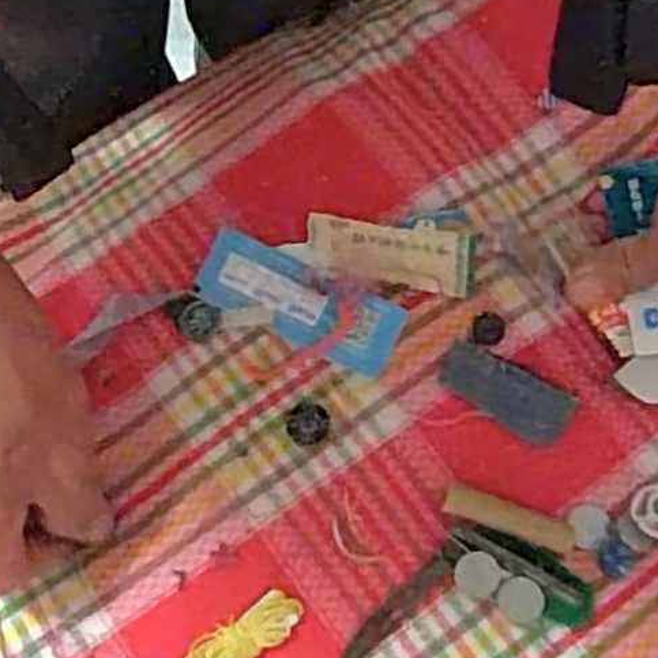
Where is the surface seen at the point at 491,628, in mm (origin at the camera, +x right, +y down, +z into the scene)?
(66, 123, 394)

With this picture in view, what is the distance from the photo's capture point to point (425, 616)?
396 millimetres

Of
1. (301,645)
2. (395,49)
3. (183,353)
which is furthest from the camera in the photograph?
(395,49)

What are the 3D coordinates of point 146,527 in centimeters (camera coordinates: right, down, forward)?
(-7.8, 8.5, 40.9)

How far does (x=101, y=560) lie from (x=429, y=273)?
187mm

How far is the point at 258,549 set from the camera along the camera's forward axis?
40.2 cm

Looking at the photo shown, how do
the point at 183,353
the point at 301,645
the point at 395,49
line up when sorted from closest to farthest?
1. the point at 301,645
2. the point at 183,353
3. the point at 395,49

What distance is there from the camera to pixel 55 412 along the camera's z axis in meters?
0.351

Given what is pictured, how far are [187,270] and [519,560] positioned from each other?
19.3 centimetres

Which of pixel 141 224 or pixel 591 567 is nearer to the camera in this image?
pixel 591 567

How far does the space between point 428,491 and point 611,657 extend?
9.9 centimetres

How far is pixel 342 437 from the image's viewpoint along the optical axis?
411 mm

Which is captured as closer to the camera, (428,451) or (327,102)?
(428,451)

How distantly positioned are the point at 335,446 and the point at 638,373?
0.143 m

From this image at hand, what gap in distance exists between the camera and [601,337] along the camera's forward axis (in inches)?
17.50

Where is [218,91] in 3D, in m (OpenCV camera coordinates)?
(-0.057, -0.121, 0.499)

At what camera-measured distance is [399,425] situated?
0.413 m

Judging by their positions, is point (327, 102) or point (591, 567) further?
point (327, 102)

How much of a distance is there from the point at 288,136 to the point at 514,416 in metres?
0.167

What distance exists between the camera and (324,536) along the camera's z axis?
1.315 feet

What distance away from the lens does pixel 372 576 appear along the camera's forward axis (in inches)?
15.70

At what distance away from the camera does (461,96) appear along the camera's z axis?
1.518 ft

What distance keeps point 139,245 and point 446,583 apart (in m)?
0.207
